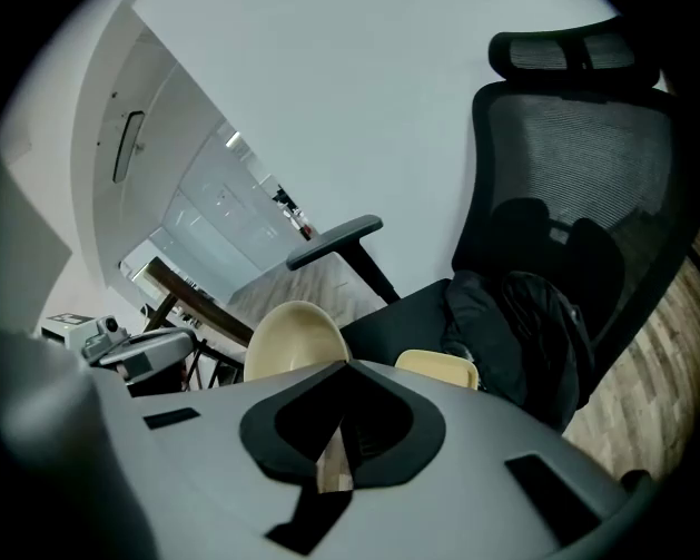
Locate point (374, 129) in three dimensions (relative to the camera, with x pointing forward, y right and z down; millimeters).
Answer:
(345, 64, -384)

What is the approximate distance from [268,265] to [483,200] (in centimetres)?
334.6

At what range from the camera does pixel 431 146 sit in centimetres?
36.1

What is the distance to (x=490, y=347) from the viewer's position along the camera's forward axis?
10.83 inches

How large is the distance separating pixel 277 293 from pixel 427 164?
89.66 inches

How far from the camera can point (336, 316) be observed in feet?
4.552

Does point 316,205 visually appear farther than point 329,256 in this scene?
No

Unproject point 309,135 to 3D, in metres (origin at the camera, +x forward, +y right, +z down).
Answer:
(0.354, -0.103, -0.378)

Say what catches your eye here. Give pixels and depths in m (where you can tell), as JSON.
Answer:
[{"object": "yellow plate", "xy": [440, 367], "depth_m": 0.330}, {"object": "chair", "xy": [583, 161]}, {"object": "dark bag", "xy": [526, 330]}]

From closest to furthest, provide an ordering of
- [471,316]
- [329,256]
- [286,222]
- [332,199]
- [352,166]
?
[471,316], [352,166], [332,199], [329,256], [286,222]

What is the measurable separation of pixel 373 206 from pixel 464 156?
1.024 ft

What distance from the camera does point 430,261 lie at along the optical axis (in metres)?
0.628

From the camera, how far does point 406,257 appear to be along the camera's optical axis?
0.624 m

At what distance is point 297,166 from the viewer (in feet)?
1.346

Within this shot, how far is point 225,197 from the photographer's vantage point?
7.075 ft

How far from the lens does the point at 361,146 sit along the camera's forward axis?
0.376 m

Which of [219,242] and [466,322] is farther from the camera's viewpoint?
[219,242]

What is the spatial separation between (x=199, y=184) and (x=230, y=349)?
103.48 inches
